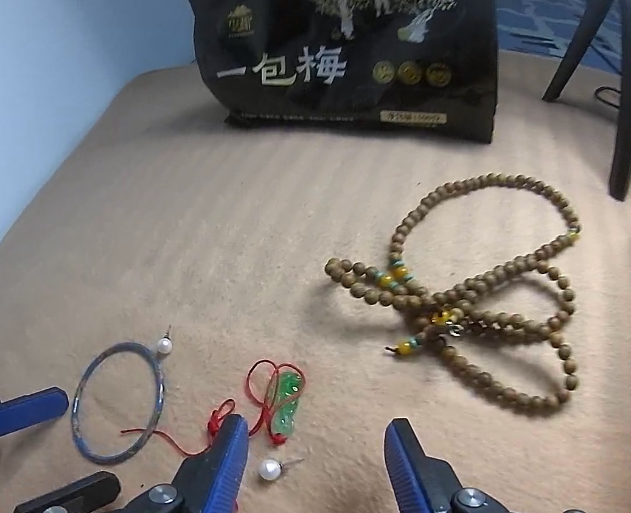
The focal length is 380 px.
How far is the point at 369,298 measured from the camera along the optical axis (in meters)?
0.16

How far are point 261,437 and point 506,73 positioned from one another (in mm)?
382

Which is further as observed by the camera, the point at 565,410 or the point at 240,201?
the point at 240,201

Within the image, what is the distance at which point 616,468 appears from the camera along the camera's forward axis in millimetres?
97

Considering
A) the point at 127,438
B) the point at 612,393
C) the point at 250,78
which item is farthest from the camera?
the point at 250,78

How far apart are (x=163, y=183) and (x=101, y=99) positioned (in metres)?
0.32

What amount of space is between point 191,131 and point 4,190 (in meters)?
0.27

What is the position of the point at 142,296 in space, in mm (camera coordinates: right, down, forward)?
(-109, 22, 217)

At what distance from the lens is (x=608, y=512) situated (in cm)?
8.7

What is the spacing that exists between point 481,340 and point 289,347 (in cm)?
8.8

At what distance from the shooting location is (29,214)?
35.8 centimetres

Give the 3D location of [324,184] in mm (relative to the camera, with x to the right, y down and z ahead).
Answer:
(6, -47, 242)

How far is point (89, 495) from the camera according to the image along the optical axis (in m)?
0.11

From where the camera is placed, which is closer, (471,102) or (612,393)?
(612,393)

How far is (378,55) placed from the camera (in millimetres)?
232

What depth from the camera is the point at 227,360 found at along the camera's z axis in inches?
6.86

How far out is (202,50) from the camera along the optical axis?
27.8cm

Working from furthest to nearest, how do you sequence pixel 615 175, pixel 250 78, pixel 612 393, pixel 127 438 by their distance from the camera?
pixel 250 78
pixel 615 175
pixel 127 438
pixel 612 393

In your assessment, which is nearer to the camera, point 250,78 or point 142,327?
point 142,327

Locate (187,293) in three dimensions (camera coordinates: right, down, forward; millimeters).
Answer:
(-75, 20, 209)

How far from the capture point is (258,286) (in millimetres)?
199

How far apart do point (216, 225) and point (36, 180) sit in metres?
0.35

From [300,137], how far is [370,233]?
12.1 cm
